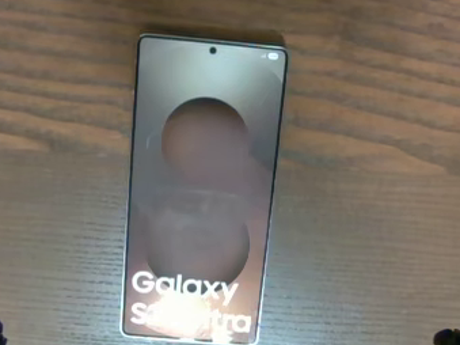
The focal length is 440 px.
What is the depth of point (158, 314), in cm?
24.3
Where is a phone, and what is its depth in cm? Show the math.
Position in the image: (209, 82)
Edge pixels: (186, 340), (213, 41)
Span in pixels = sqrt((213 - 186)**2 + (340 - 41)**2) = 300 px
Physical span ~ 16.0 cm
Depth = focal length * physical span / span in pixels = 440 * 16.0 / 300 = 23.5 cm
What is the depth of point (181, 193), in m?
0.23
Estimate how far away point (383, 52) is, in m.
0.23
